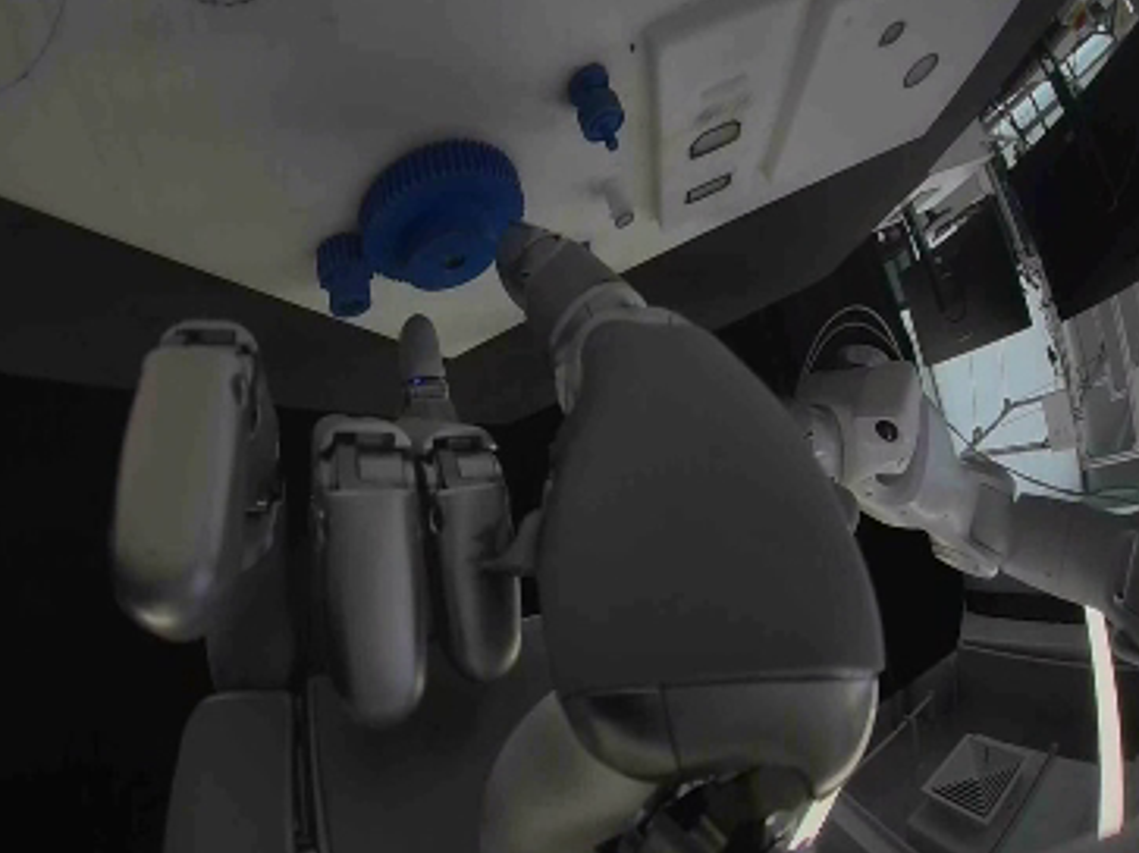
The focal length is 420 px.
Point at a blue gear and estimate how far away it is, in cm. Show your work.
Pixel: (431, 221)
Edges: (360, 236), (522, 196)
Size in pixels = √((522 - 360)² + (236 - 196)²) = 167 px
Physical size ≈ 5.6 cm
Depth = focal length · physical size / size in pixels = 420 · 5.6 / 167 = 14.1 cm
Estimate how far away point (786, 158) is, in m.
0.18
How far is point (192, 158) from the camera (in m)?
0.09
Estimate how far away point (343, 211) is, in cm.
13.4
